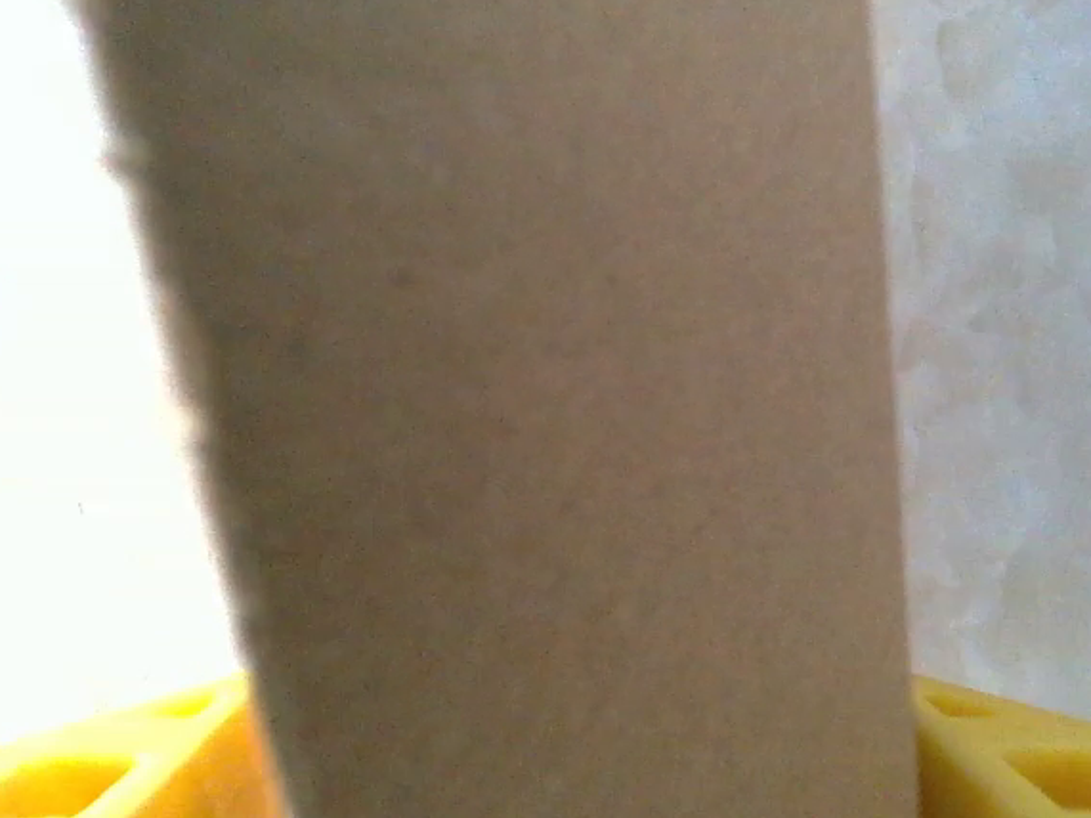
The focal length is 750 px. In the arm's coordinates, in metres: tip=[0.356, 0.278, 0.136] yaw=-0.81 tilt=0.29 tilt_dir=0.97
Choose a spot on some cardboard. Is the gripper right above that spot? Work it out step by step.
Cardboard: at (514, 236)
Going straight down, the gripper lands at: (595, 477)
Error right in the image ≈ -0.002 m
Error up in the image ≈ 0.054 m
Image right, in the arm's axes = (cos(yaw), sin(yaw)) = (cos(-0.81), sin(-0.81)) = (0.689, -0.724)
Image up, in the arm's axes = (-sin(yaw), cos(yaw)) = (0.724, 0.689)
Move = error right × image right + error up × image up = -0.002 × (0.689, -0.724) + 0.054 × (0.724, 0.689) = (0.038, 0.039) m
Target = tip + move = (0.356, 0.278) + (0.038, 0.039) = (0.394, 0.317) m
Distance to move = √(0.038² + 0.039²) = 0.054 m
Lined up (within 0.02 m)? 0.054 ≥ 0.02, so no
